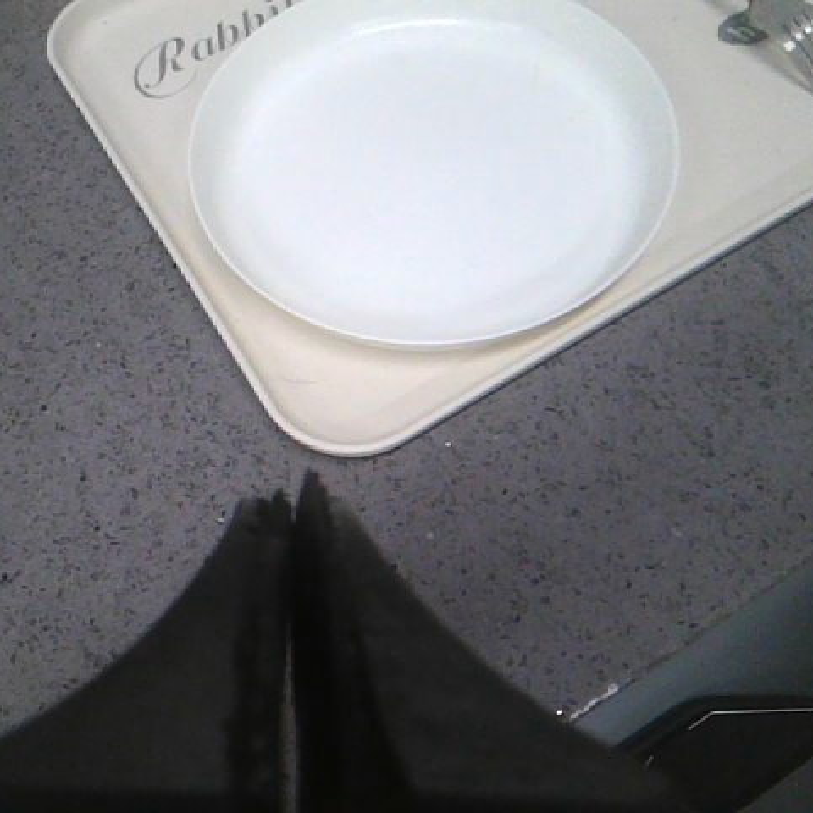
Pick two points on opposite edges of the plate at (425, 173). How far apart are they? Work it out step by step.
True size ≈ 18.1 cm
Edge pixels: (190, 174), (676, 174)
Apparent size = 676 − 190 = 486 px
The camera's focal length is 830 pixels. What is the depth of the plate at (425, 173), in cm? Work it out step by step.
Depth = focal length × true size ÷ apparent size = 830 × 18.1 ÷ 486 = 30.9 cm
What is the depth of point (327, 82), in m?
0.364
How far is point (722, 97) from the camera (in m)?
0.337
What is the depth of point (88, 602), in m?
0.271
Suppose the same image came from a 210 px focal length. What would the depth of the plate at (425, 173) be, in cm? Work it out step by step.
Depth = focal length × true size ÷ apparent size = 210 × 18.1 ÷ 486 = 7.8 cm
